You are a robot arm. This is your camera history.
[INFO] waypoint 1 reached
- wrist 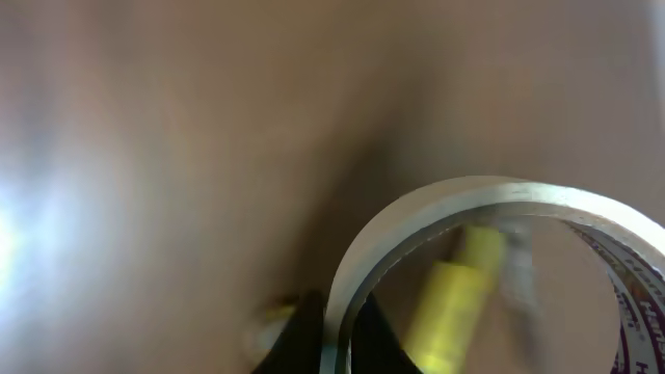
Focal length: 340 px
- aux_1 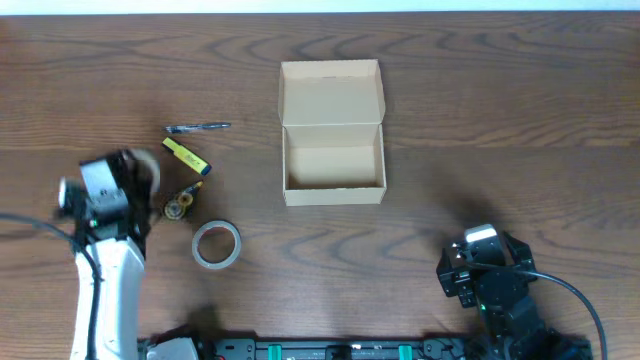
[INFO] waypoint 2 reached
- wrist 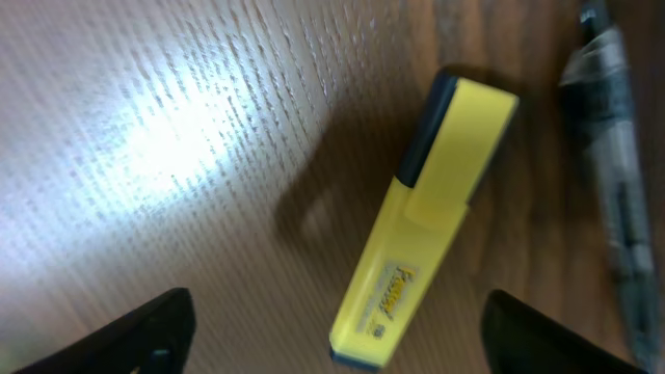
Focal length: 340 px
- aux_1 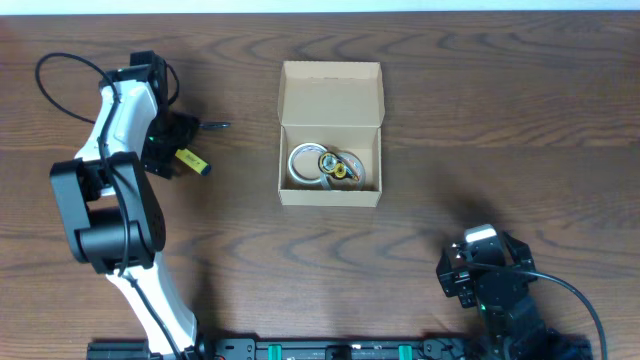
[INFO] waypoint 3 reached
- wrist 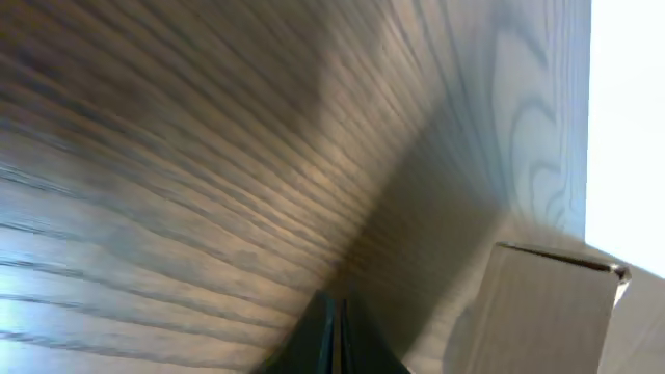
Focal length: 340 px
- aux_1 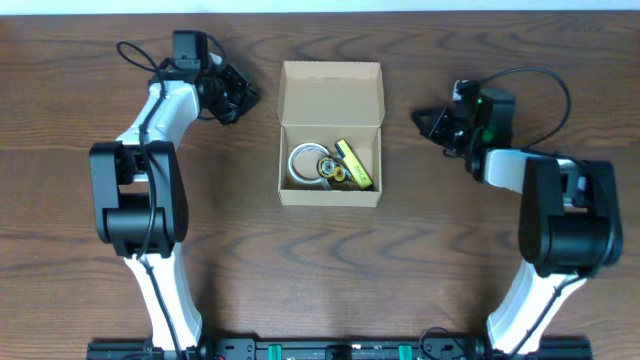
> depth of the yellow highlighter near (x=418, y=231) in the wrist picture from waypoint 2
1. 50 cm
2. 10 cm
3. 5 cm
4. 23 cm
2.
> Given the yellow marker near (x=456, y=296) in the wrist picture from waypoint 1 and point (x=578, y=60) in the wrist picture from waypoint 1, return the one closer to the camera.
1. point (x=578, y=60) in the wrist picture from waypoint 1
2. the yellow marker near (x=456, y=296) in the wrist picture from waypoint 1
2.
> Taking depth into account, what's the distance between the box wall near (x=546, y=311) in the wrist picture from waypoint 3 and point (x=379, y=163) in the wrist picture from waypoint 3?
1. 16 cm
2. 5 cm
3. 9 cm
3.
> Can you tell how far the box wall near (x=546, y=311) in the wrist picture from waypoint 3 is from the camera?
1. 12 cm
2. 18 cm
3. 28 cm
1.
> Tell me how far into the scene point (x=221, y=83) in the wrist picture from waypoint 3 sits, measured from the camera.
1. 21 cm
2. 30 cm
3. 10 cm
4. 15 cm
3.
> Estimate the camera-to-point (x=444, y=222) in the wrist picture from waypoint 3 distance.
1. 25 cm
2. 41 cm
1.
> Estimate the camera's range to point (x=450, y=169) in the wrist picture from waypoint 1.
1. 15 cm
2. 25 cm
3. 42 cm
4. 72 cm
2.
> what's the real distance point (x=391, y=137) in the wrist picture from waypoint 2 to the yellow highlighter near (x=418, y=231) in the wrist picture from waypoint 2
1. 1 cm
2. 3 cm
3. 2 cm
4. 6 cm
2.
